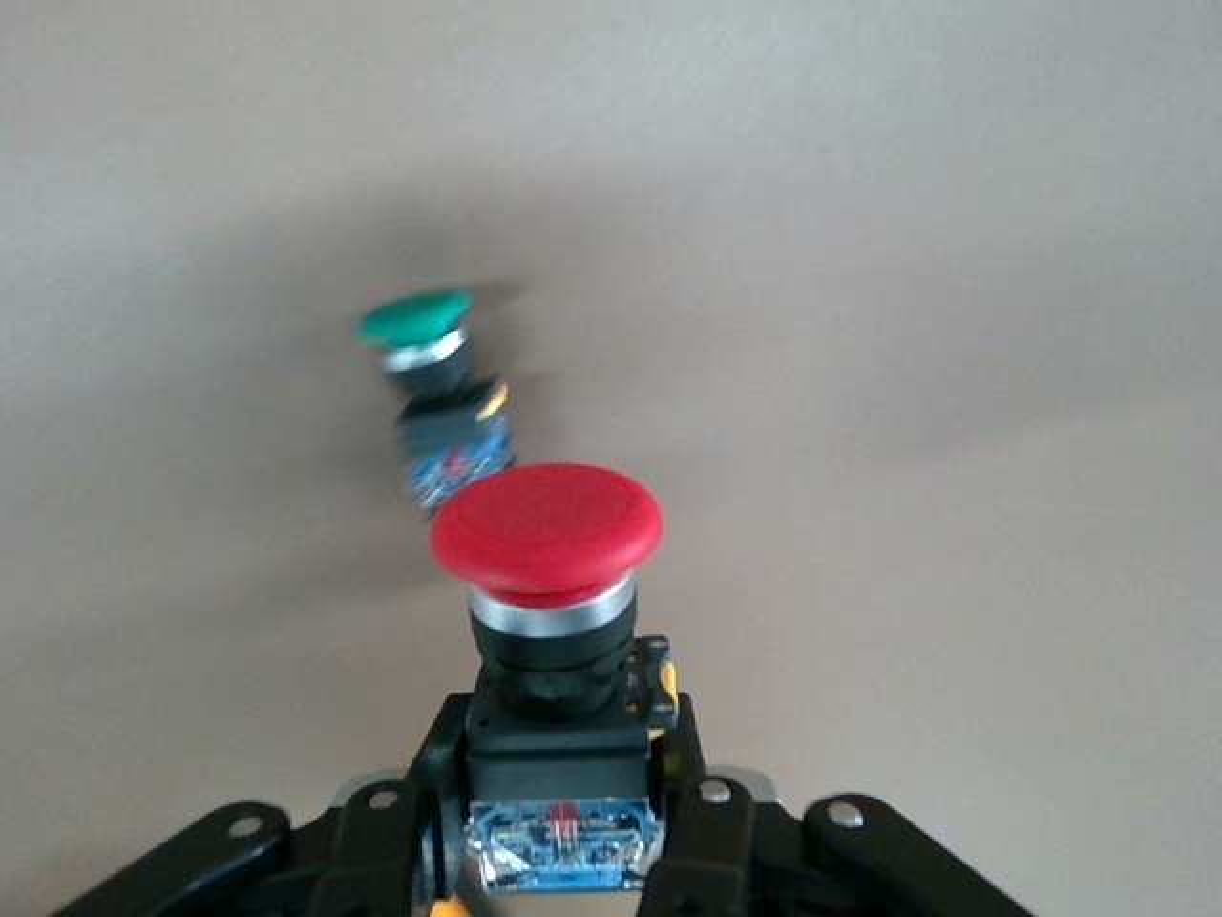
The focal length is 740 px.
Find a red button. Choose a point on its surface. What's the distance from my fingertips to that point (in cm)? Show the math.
Where the fingertips would meet: pixel (566, 730), depth ≈ 16.4 cm
Red button: pixel (545, 535), depth ≈ 12.4 cm
Forward = object depth - fingertip depth = 12.4 - 16.4 = -4.0 cm
Right of the fingertips ≈ -0.1 cm
Down from the fingertips ≈ -4.7 cm
Straight-line distance = √(forward² + right² + down²) = √((-4.0)² + (-0.1)² + (-4.7)²) = 6.2 cm
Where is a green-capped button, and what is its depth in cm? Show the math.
Position in the image: (417, 319)
Opposite edges: (360, 330), (465, 311)
Span in pixels = √((465 - 360)² + (330 - 311)²) = 107 px
Physical span ≈ 3.7 cm
Distance = focal length × physical span / span in pixels = 740 × 3.7 / 107 = 25.6 cm
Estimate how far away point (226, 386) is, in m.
0.290
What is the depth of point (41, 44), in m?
0.243
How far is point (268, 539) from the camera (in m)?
0.316
